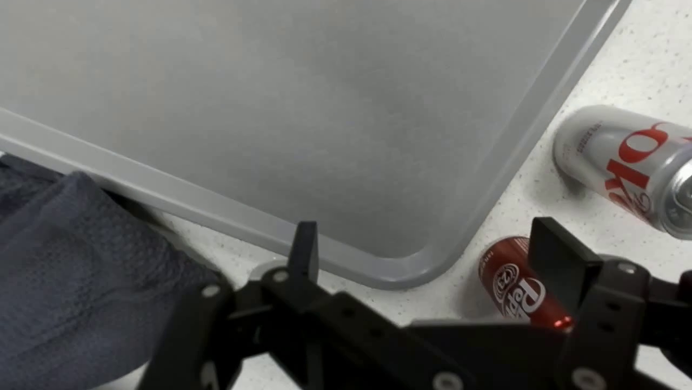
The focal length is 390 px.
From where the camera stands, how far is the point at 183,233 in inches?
11.99

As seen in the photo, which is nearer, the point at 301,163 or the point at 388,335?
the point at 388,335

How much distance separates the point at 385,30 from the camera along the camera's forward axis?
0.841 ft

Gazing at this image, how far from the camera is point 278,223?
302 mm

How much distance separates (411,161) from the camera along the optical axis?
0.294 m

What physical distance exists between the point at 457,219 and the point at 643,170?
12.5 cm

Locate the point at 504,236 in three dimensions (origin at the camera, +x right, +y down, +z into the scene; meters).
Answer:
(0.129, 0.039, 0.329)

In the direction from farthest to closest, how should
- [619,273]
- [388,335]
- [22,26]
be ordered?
[22,26]
[619,273]
[388,335]

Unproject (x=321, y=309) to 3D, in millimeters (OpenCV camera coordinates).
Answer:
(-7, 27, 91)

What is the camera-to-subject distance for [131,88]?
0.847 feet

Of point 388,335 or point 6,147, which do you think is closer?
point 388,335

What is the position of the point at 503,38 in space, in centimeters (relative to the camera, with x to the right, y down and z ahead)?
(10.3, -10.2, 26.5)

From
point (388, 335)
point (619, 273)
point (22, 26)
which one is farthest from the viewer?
point (22, 26)

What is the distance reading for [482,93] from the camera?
0.912ft

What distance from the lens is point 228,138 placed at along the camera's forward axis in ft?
0.907

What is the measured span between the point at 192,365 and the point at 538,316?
0.781 ft

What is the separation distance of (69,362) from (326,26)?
0.295 metres

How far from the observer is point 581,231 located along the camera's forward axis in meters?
0.333

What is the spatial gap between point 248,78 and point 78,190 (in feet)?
0.398

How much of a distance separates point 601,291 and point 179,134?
259 mm

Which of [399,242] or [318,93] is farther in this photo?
[399,242]

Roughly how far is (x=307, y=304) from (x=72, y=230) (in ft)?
0.672

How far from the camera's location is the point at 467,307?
355 mm
